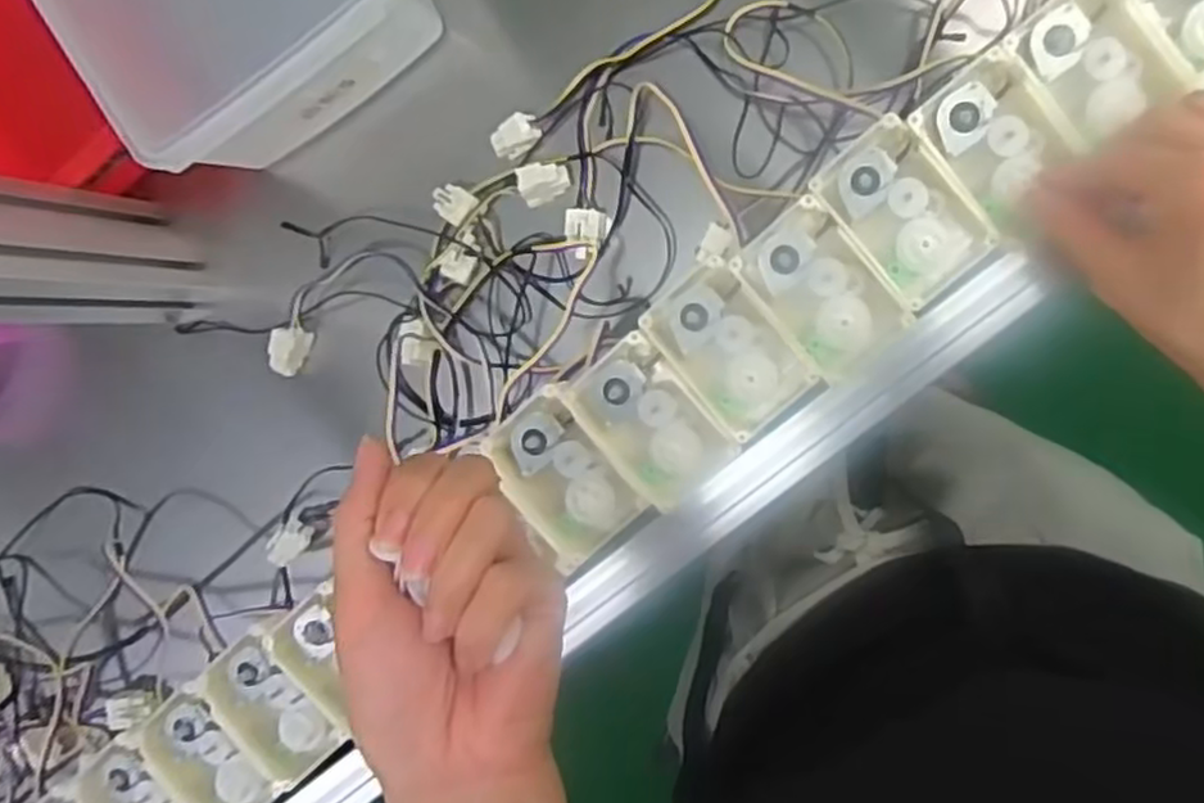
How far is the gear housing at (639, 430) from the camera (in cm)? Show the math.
Edges: (599, 360), (701, 485)
Real size ≈ 7.8 cm
Apparent size = sqrt((701 - 599)^2 + (485 - 360)^2) = 161 px
Focal length ≈ 860 px
Depth = focal length * real size / apparent size = 860 * 7.8 / 161 = 41.7 cm
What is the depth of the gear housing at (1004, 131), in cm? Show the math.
Edges: (921, 105), (1028, 233)
Real size ≈ 7.6 cm
Apparent size = sqrt((1028 - 921)^2 + (233 - 105)^2) = 167 px
Depth = focal length * real size / apparent size = 860 * 7.6 / 167 = 39.1 cm
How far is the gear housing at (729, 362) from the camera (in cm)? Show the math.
Edges: (675, 288), (781, 413)
Real size ≈ 7.8 cm
Apparent size = sqrt((781 - 675)^2 + (413 - 288)^2) = 164 px
Depth = focal length * real size / apparent size = 860 * 7.8 / 164 = 40.9 cm
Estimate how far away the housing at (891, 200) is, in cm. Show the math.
Edges: (850, 144), (962, 276)
Real size ≈ 7.9 cm
Apparent size = sqrt((962 - 850)^2 + (276 - 144)^2) = 173 px
Depth = focal length * real size / apparent size = 860 * 7.9 / 173 = 39.3 cm
